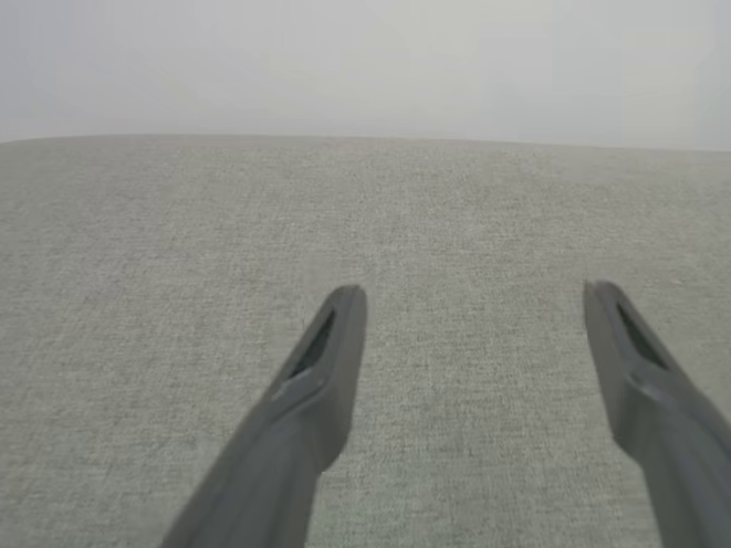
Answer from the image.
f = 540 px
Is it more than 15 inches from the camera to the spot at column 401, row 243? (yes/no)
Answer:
No.
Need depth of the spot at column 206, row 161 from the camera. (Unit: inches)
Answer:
Roughly 14 inches.
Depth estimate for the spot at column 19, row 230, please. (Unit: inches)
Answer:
Roughly 12 inches.
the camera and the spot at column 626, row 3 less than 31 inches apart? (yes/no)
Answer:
Yes.
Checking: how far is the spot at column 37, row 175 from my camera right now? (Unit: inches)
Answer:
Roughly 14 inches.
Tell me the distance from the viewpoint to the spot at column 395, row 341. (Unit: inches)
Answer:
Roughly 9 inches.
